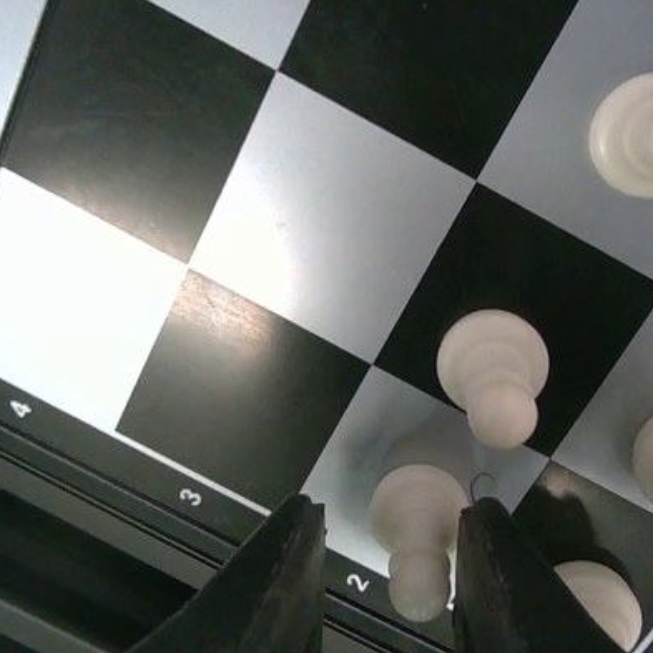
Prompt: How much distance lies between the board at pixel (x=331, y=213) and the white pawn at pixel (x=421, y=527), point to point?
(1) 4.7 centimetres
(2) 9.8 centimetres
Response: 1

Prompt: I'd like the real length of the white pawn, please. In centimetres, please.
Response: 2.2 centimetres.

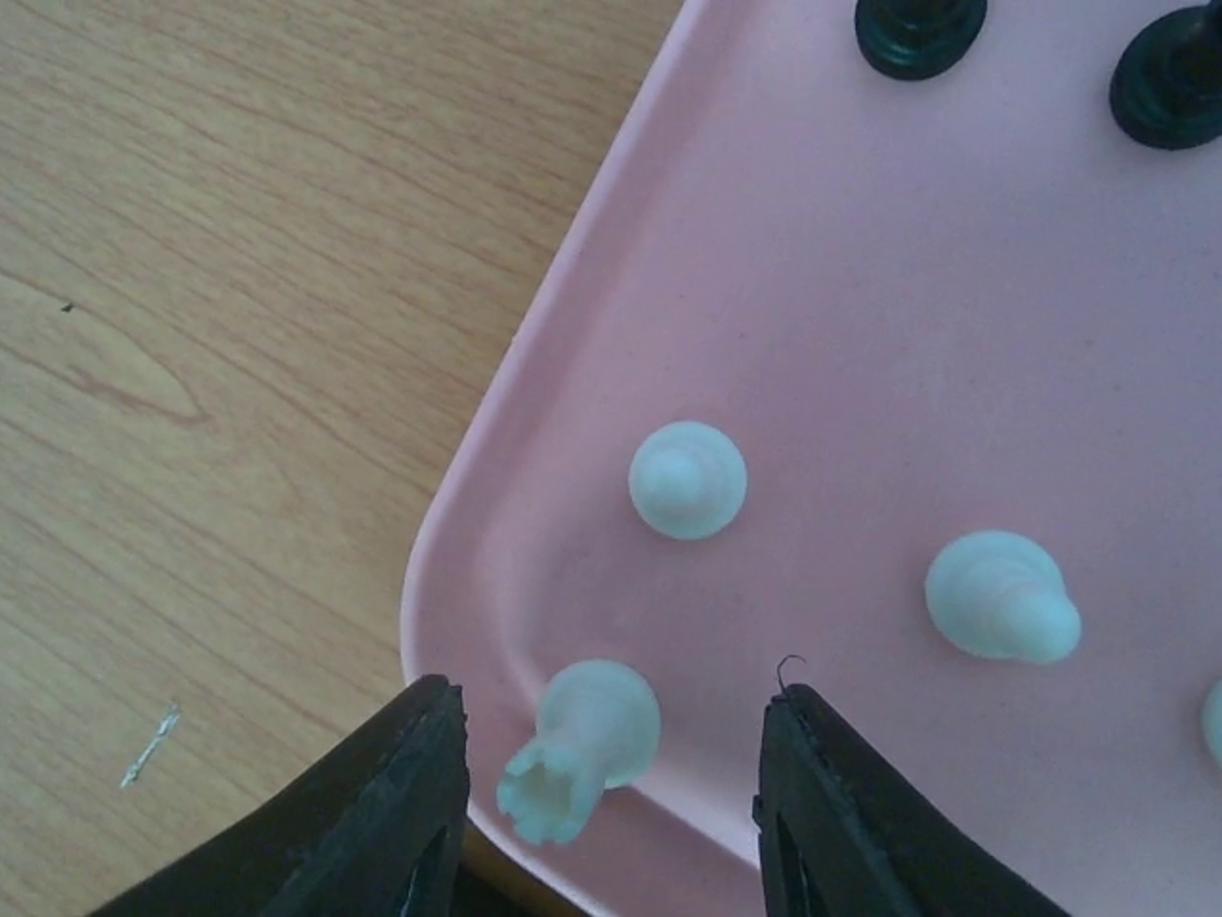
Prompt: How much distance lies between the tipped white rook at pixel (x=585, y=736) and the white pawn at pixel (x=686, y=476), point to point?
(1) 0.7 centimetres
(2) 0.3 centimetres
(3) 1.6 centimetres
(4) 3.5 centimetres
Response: 4

